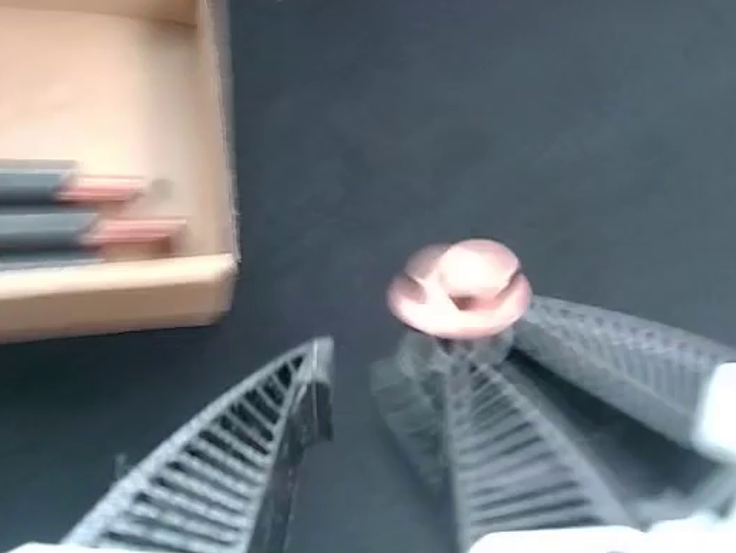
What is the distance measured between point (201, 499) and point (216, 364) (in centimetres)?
14.3

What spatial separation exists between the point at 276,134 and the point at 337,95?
0.107 feet

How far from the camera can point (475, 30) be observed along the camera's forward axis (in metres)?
0.297

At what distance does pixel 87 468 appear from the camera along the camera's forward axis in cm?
20.8

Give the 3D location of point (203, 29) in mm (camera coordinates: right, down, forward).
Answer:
(-61, -92, 243)

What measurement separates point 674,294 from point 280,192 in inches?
6.91

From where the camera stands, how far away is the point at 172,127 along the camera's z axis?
0.800 feet

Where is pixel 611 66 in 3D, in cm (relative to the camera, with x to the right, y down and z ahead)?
(11.8, -10.2, 31.1)

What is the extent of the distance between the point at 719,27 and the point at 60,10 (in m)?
0.317

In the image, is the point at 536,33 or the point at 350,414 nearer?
the point at 350,414

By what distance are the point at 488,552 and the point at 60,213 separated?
0.182 m

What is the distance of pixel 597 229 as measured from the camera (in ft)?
0.923

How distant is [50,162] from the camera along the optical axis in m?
0.222

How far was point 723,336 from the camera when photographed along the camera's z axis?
0.920ft

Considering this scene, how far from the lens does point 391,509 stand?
226mm

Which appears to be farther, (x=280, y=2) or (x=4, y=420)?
(x=280, y=2)

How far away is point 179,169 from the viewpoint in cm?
23.9

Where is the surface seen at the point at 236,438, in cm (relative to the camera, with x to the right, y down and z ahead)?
(-2.0, 2.5, 9.9)

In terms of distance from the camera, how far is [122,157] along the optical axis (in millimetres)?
235
